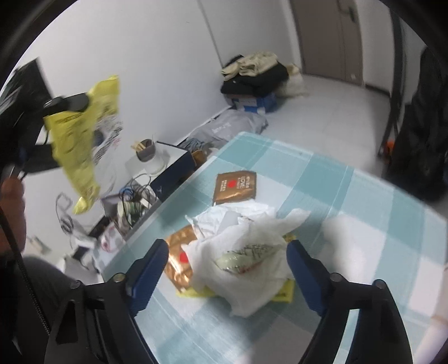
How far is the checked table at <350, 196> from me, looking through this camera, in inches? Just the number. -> 7.3
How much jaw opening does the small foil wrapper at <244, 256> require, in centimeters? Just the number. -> 2.3
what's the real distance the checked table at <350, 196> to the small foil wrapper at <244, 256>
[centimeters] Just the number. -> 15.7
